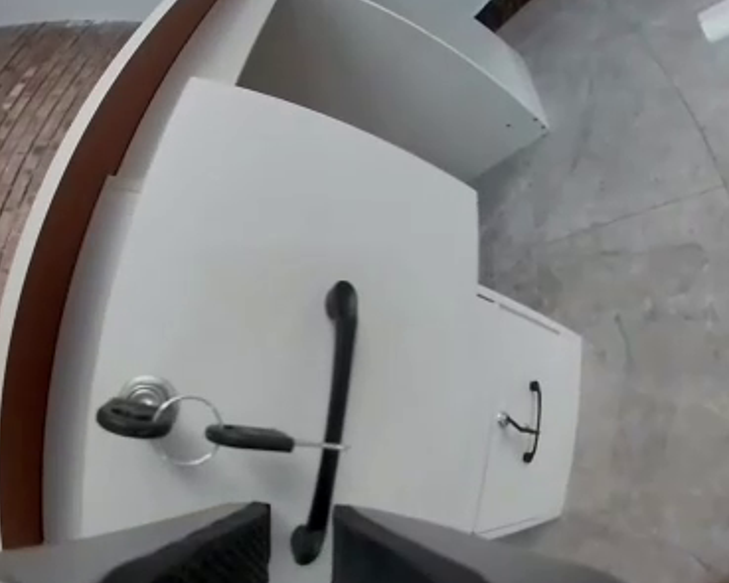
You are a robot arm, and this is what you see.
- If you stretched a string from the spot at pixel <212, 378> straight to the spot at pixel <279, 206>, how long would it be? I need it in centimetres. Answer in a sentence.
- From the spot at pixel <212, 378> to the spot at pixel <279, 206> it is 7.8 cm.
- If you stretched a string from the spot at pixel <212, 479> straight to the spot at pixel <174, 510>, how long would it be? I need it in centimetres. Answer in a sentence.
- From the spot at pixel <212, 479> to the spot at pixel <174, 510> it is 2.7 cm.
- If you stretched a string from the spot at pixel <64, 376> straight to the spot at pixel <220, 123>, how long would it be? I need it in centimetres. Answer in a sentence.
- From the spot at pixel <64, 376> to the spot at pixel <220, 123> it is 22.8 cm.
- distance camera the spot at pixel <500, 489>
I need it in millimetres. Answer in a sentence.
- In this image, the depth of the spot at pixel <500, 489> is roughly 352 mm.
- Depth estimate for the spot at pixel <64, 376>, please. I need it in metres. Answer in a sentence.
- The distance from the camera to the spot at pixel <64, 376> is 0.159 m.
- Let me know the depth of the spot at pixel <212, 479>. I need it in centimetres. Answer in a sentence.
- In this image, the depth of the spot at pixel <212, 479> is roughly 8.8 cm.
